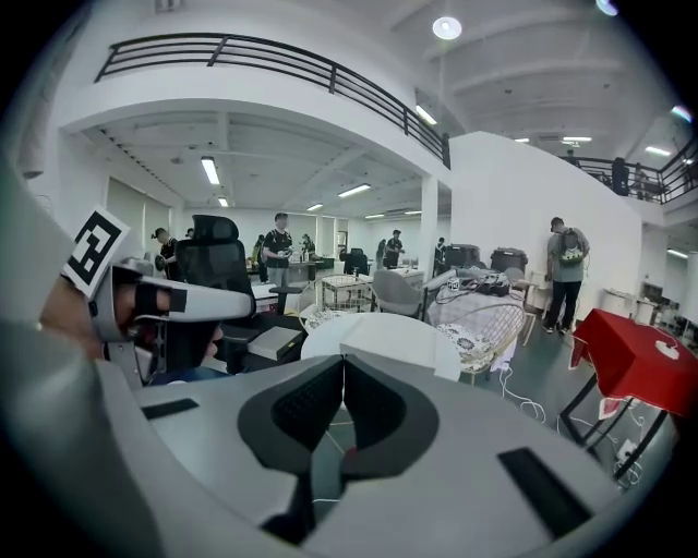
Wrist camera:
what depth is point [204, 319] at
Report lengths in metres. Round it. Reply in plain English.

In camera coordinates, point [204, 319] has a depth of 0.11 metres.

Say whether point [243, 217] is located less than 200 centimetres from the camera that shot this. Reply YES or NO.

NO

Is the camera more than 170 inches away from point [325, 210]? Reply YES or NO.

YES

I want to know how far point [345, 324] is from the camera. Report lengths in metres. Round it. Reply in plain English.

The distance between the lens and point [345, 324] is 0.65 metres.

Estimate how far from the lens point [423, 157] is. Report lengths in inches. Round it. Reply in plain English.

The depth of point [423, 157] is 97 inches.

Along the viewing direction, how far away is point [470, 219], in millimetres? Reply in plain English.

The range from the camera to point [470, 219] is 2873 millimetres.

